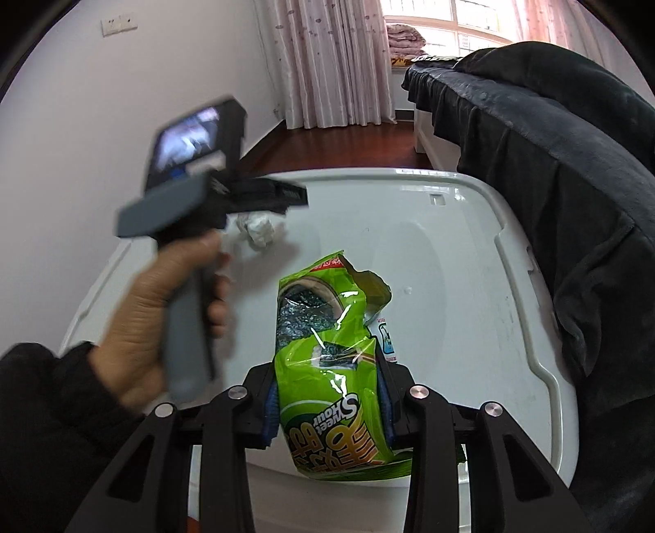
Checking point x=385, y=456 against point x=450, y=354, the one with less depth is point x=385, y=456.
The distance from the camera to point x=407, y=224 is 275 mm.
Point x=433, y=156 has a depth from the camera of 846 mm.
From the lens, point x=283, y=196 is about 199 mm away.
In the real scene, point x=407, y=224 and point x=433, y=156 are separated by 787 mm, point to point.
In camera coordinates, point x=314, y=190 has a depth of 349 mm.
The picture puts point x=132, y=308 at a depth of 104 mm.
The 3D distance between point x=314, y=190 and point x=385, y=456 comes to 342 mm.
